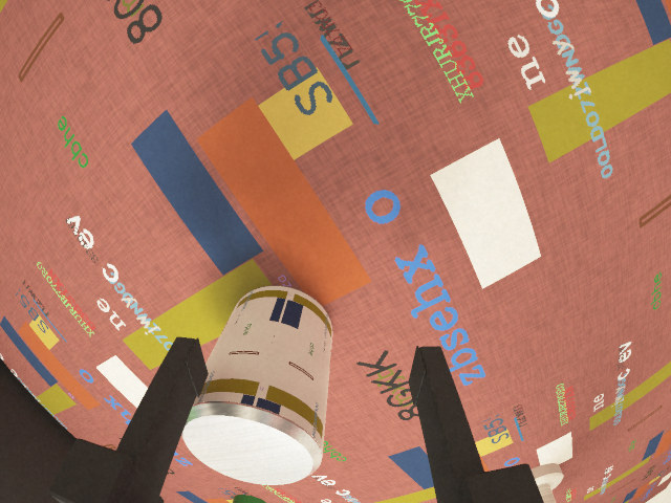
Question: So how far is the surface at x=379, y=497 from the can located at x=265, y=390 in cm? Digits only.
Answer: 35.1

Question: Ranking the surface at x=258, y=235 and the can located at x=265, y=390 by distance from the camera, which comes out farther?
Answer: surface at x=258, y=235

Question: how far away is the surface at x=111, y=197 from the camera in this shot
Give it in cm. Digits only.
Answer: 20.2

